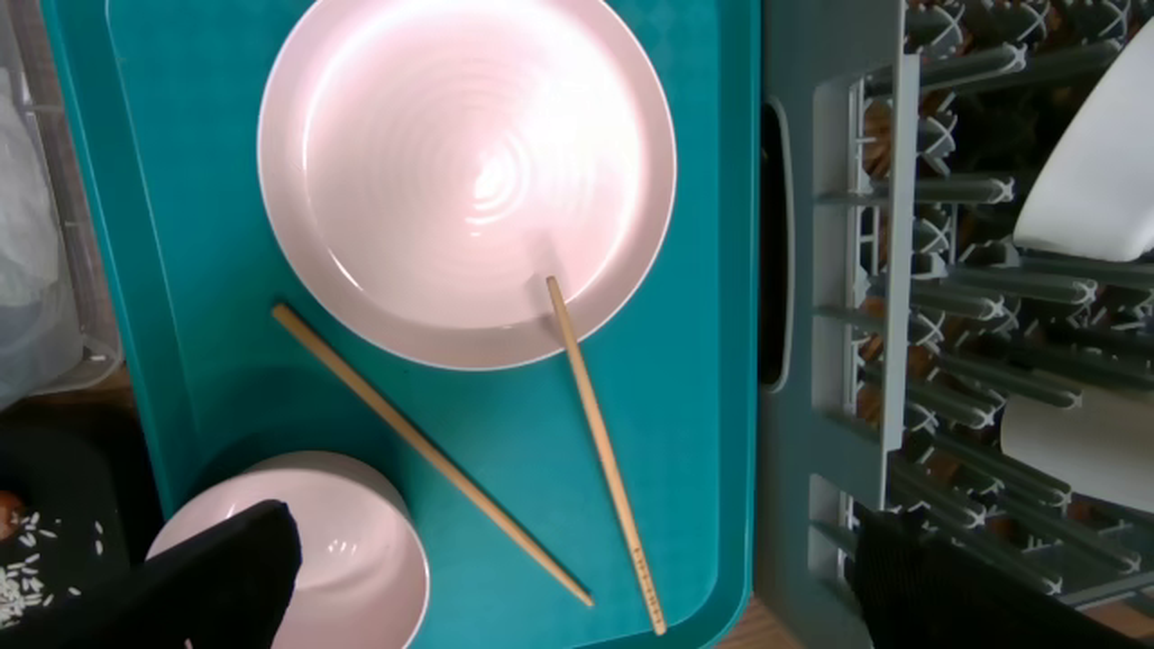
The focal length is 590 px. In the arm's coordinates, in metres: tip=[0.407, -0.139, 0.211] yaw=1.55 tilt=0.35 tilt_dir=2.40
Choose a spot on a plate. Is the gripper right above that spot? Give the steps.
Plate: pixel (469, 172)
Where the gripper would land: (479, 314)
Gap right in the image ≈ -0.003 m
Gap up in the image ≈ 0.070 m
Image right, in the arm's axes = (cos(yaw), sin(yaw)) = (cos(1.55), sin(1.55)) = (0.021, 1.000)
Image up, in the arm's axes = (-sin(yaw), cos(yaw)) = (-1.000, 0.021)
Move = gap right * image right + gap up * image up = -0.003 * (0.021, 1.000) + 0.070 * (-1.000, 0.021) = (-0.070, -0.002) m
New position = tip + move = (0.407, -0.139) + (-0.070, -0.002) = (0.337, -0.141) m
Distance to move = sqrt((-0.070)^2 + (-0.002)^2) = 0.070 m
Lined up (within 0.02 m)? 0.070 >= 0.02, so no
